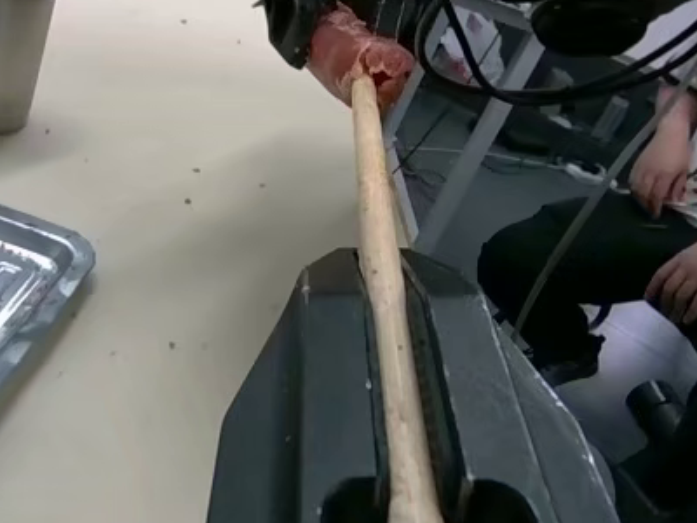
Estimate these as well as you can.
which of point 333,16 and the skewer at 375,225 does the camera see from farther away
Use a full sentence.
Looking at point 333,16 and the skewer at 375,225, the one further back is point 333,16.
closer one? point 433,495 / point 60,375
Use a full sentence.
Of point 433,495 and point 60,375, the camera is closer to point 433,495.
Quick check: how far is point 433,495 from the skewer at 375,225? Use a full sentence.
Taking depth into account, point 433,495 and the skewer at 375,225 are 39 millimeters apart.
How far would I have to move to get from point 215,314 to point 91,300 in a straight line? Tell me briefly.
Straight-line distance, point 215,314 to point 91,300: 44 millimeters.
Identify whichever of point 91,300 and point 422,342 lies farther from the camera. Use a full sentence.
Out of point 91,300 and point 422,342, the one further from the camera is point 91,300.
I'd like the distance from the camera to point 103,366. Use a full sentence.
The camera is separated from point 103,366 by 220 millimeters.
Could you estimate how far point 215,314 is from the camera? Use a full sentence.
Point 215,314 appears at a camera distance of 256 millimeters.
